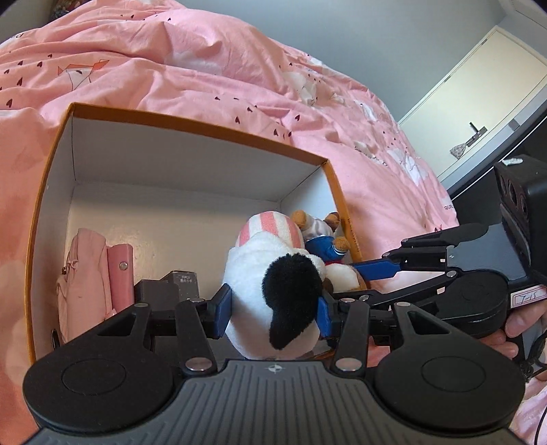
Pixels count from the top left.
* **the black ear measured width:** 0.027 meters.
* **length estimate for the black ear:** 0.044 meters.
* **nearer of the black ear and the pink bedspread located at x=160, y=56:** The black ear.
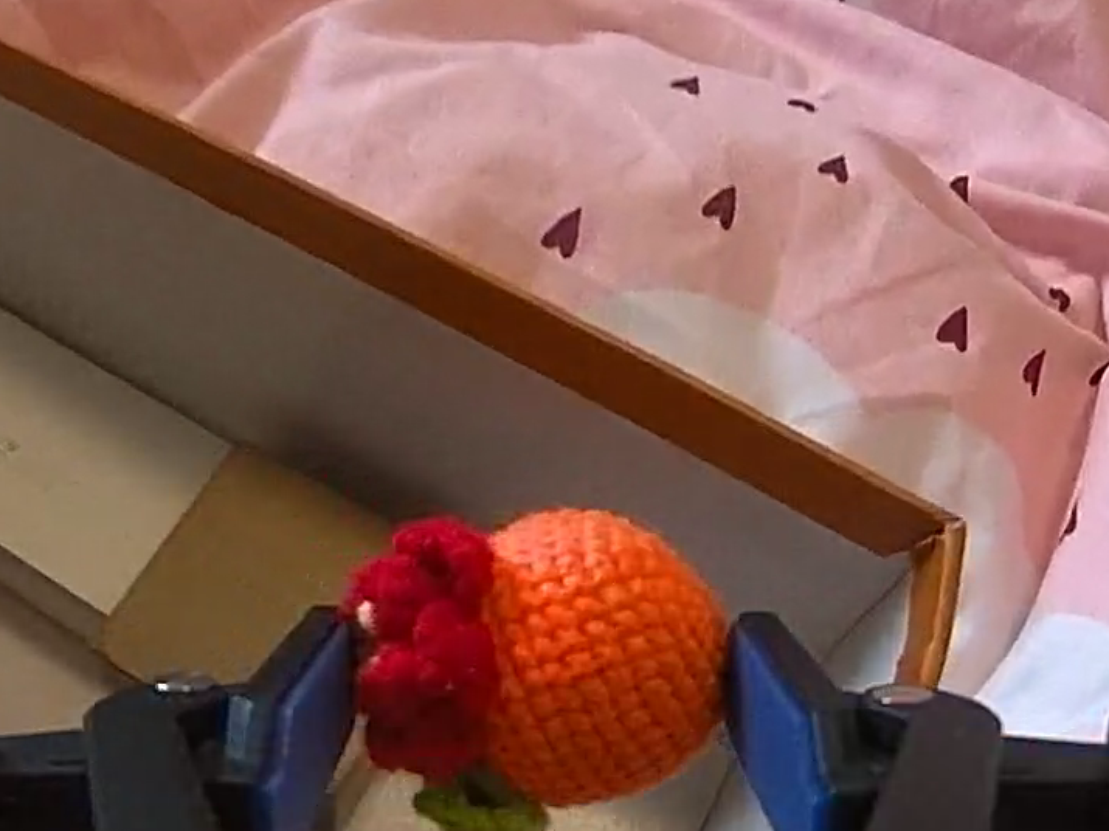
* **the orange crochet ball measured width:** 0.026 meters.
